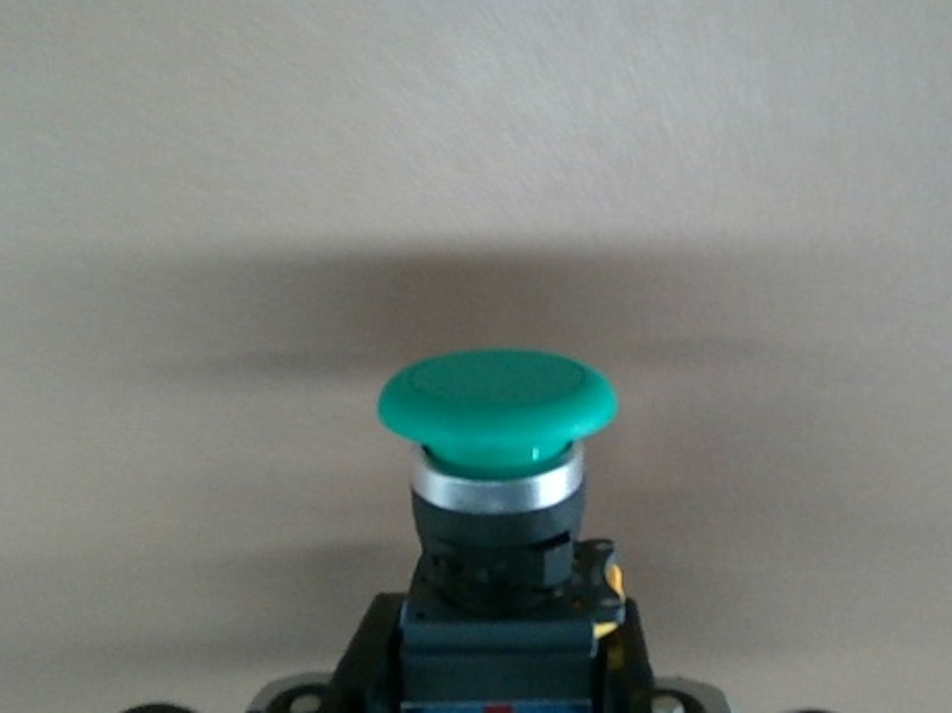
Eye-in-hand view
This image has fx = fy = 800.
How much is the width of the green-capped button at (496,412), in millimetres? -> 39 mm
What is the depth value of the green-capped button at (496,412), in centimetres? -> 12.9 cm
